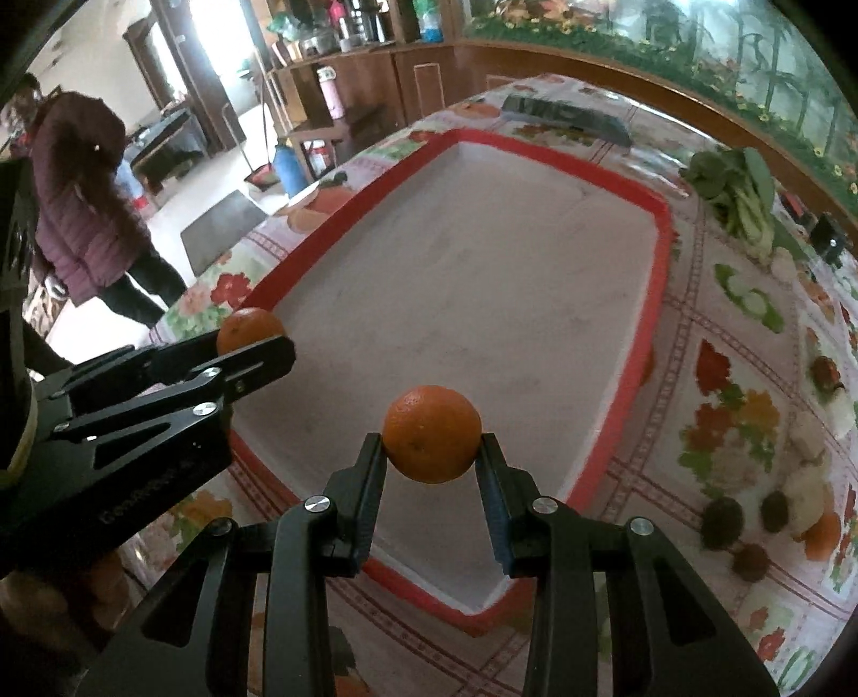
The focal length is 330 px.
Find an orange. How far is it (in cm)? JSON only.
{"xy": [433, 429], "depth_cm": 10.4}
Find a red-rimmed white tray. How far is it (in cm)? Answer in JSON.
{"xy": [498, 269], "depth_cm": 19.5}
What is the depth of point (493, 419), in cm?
15.3
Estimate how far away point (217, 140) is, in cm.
236.1
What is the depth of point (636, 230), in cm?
20.1
